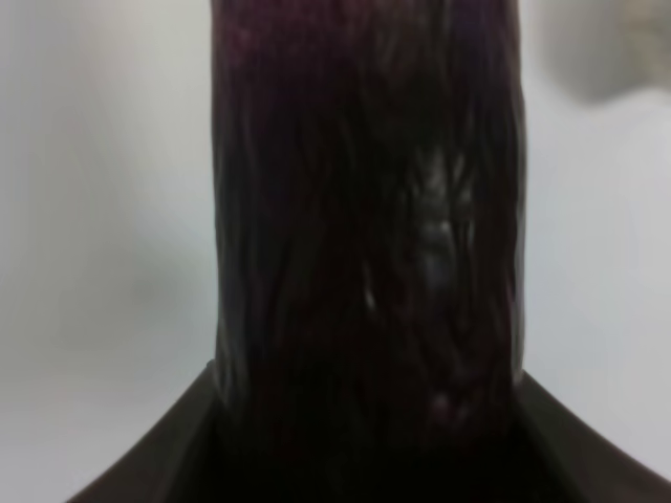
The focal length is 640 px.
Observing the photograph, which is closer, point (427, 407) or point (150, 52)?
point (427, 407)

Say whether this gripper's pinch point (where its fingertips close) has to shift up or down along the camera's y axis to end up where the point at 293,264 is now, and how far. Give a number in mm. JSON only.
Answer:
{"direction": "up", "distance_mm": 27}

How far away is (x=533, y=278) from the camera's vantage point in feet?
0.738

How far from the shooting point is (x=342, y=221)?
72 mm

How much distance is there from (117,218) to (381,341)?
0.155m

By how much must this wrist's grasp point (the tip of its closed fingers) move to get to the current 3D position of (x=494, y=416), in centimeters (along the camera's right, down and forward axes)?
(1.6, -0.7, -3.7)

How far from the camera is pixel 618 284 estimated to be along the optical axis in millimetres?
229

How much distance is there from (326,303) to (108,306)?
16.2 centimetres

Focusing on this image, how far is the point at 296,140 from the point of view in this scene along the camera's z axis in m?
0.071

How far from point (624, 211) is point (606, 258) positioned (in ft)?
0.057

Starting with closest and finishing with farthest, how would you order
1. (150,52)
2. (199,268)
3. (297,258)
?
(297,258)
(150,52)
(199,268)

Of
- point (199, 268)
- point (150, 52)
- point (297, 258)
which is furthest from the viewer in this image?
point (199, 268)

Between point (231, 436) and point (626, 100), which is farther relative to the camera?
point (626, 100)

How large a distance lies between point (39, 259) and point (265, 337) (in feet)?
0.522

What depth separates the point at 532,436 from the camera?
84mm

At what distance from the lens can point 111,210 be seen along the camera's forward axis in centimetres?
20.6

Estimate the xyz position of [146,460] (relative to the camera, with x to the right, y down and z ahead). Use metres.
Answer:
(-0.023, 0.025, 0.077)

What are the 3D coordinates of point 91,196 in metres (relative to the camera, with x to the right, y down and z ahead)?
(-0.078, -0.018, 0.204)

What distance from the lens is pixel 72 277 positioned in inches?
8.34

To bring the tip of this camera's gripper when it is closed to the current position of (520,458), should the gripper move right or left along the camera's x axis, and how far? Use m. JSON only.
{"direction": "right", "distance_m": 0.019}

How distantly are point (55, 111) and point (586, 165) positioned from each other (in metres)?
0.170

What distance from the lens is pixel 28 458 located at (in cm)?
22.9

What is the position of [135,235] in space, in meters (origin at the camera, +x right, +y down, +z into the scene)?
(-0.066, -0.006, 0.209)

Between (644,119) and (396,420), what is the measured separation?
0.175m

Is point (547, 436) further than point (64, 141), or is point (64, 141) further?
point (64, 141)

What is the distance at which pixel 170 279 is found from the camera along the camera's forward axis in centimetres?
21.5

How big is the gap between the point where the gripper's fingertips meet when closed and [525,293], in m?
0.124
